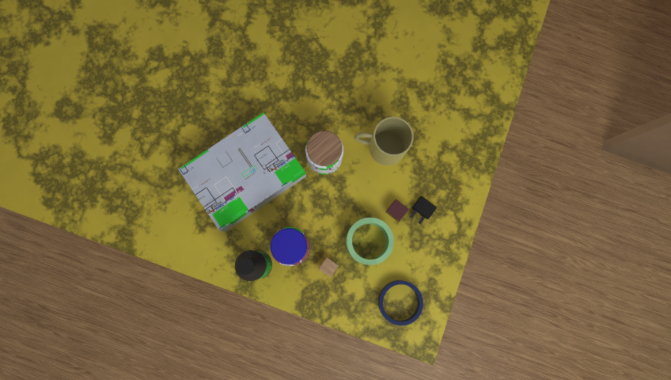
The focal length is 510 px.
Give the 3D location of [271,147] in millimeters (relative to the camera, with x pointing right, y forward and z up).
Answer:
(-132, 1056, 88)

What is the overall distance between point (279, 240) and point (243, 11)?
551 mm

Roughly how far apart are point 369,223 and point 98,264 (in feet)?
3.969

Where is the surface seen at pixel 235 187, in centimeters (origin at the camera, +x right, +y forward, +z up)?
(-20.5, 104.3, 0.6)

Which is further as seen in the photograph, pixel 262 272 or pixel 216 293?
pixel 216 293

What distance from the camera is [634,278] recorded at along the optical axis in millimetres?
1867

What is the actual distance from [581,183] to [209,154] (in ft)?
4.791

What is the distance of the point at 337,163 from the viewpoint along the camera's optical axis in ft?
3.392

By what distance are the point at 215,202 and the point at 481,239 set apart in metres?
1.155

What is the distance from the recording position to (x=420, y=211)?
1.090 meters

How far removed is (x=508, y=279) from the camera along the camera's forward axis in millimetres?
1857

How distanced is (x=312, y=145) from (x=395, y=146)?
0.669ft

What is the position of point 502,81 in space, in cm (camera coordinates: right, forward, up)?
(37.5, 114.9, 24.3)

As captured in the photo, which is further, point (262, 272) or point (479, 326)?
point (479, 326)

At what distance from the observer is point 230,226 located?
42.41 inches

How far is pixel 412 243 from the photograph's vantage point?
43.18 inches

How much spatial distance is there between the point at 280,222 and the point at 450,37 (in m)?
0.567

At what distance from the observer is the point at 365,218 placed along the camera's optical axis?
105.4 cm

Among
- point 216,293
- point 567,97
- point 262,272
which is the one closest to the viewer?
point 262,272

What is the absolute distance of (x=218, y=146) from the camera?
1.054 m

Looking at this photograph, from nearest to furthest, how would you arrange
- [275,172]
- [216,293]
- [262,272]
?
[262,272]
[275,172]
[216,293]

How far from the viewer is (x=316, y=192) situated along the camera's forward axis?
1.107 metres

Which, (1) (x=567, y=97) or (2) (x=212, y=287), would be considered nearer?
(2) (x=212, y=287)
